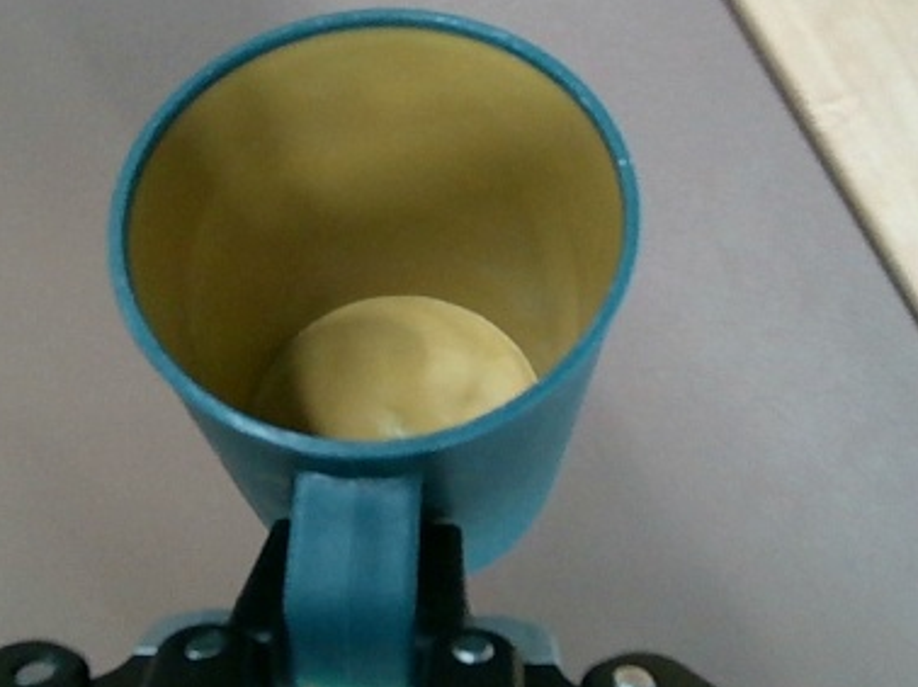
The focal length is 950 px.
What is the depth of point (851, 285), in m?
0.404
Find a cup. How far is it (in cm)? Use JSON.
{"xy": [375, 222], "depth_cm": 20.7}
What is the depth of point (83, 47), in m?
0.427
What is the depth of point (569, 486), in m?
0.428
